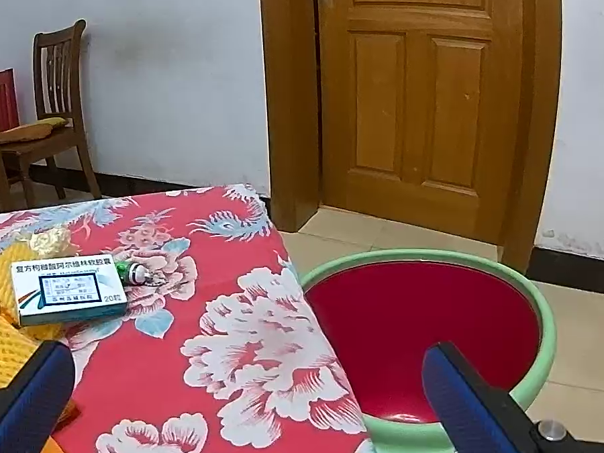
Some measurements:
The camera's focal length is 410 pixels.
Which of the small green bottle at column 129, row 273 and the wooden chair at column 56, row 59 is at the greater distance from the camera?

the wooden chair

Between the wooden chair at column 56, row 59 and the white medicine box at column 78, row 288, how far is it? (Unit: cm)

191.1 cm

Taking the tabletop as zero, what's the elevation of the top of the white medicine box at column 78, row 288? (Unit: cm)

5.3 cm

